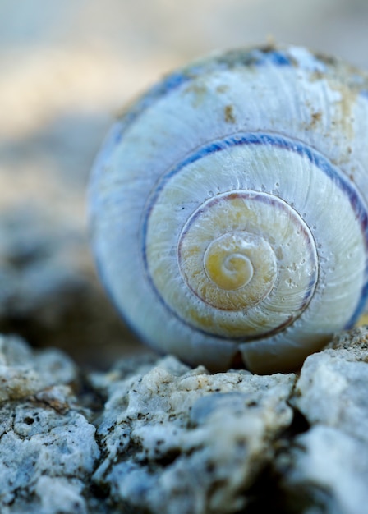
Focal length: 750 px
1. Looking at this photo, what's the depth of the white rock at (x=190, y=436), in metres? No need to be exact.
0.05
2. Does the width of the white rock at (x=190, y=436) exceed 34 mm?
No.
